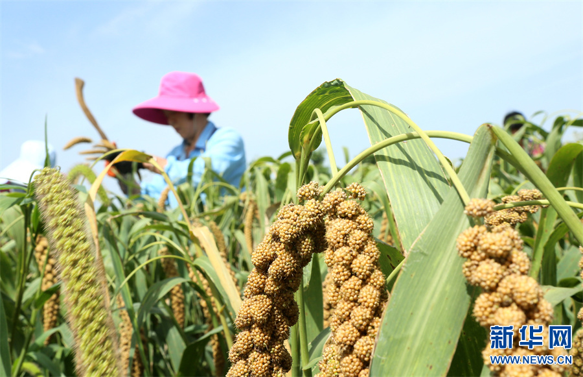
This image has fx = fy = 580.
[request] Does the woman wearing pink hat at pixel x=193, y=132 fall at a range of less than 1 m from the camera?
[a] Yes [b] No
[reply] [b]
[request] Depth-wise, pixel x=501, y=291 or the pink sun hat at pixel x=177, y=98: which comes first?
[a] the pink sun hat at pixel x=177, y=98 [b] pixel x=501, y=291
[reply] [b]
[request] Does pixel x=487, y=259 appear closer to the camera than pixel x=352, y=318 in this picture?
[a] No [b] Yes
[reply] [b]
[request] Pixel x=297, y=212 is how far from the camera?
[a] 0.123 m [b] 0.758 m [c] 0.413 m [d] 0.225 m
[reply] [c]
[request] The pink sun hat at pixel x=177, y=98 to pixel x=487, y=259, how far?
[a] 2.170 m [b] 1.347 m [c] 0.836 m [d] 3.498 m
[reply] [a]
